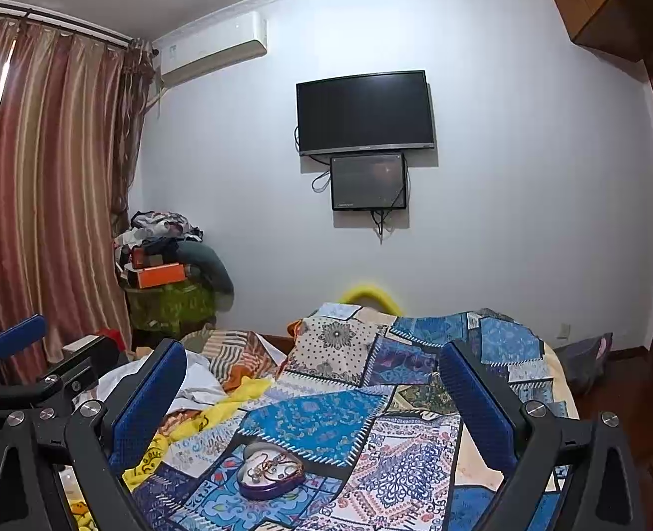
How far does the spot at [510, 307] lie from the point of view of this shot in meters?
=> 1.50
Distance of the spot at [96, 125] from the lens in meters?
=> 1.51
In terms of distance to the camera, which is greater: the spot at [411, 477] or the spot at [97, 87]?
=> spot at [97, 87]
